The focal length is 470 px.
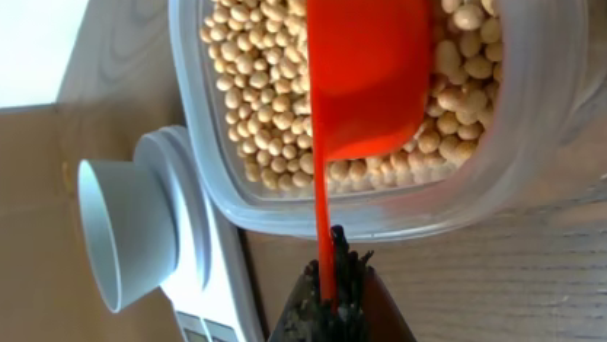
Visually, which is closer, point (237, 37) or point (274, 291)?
point (237, 37)

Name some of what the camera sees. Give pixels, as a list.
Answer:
- orange scoop (363, 41)

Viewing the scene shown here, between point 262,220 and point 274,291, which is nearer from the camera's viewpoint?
point 262,220

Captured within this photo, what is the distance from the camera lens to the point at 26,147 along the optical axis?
1067 mm

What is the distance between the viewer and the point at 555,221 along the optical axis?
0.509ft

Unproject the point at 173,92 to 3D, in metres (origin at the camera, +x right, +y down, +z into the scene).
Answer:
(-0.117, -0.072, 0.429)

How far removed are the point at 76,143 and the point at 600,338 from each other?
94.5cm

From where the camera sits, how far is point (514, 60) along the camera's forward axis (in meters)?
0.080

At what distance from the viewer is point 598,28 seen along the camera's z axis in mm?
113

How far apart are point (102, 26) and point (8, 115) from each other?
0.598m

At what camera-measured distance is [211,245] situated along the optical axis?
1.158ft

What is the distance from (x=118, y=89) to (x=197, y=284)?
0.326m

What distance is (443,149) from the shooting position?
131mm

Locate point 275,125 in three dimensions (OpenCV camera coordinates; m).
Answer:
(-0.010, -0.018, 0.184)

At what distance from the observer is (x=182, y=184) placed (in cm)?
34.7

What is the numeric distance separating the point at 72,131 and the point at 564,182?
955mm

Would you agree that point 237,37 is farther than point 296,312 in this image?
Yes

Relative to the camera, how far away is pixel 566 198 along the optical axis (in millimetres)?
150
